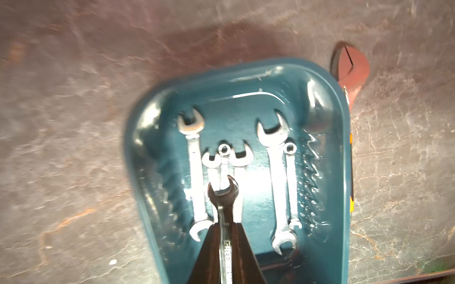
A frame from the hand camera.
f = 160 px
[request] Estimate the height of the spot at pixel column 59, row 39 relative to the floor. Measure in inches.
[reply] 0.0 inches
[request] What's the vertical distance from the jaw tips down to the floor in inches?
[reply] 3.8 inches
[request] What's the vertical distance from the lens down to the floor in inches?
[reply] 7.0 inches
